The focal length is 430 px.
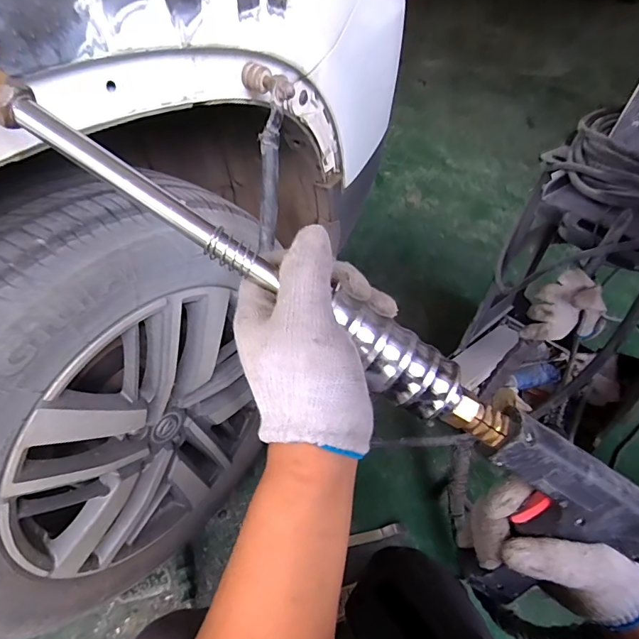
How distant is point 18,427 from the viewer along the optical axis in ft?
1.449

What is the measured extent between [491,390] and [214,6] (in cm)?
69.6

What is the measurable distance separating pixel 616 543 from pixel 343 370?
0.262 m

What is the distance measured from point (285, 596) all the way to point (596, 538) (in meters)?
0.236

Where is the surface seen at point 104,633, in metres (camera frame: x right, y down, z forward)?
(-0.394, 0.579, 0.737)

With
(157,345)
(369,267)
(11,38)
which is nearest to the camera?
(11,38)

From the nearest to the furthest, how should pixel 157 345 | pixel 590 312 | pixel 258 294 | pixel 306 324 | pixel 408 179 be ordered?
pixel 306 324
pixel 258 294
pixel 157 345
pixel 590 312
pixel 408 179

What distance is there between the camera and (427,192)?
2230 mm

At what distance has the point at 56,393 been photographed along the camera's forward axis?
47.4 cm

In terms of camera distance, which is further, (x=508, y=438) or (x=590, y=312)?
(x=590, y=312)

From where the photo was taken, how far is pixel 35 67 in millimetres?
309

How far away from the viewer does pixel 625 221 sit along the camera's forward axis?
64.6cm

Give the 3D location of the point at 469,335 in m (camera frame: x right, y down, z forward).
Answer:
(0.398, 0.050, 1.121)

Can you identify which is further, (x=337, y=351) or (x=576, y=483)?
(x=576, y=483)

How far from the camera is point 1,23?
0.284 metres

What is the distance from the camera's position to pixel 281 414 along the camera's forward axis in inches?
8.96

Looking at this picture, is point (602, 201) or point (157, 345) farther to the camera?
point (602, 201)

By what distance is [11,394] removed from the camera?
0.417m

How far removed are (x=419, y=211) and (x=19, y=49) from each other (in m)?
1.814

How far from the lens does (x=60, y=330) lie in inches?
17.26

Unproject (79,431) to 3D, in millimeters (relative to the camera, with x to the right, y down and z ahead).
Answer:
(-292, 140, 520)

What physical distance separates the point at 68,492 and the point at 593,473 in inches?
23.60

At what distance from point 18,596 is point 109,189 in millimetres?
516
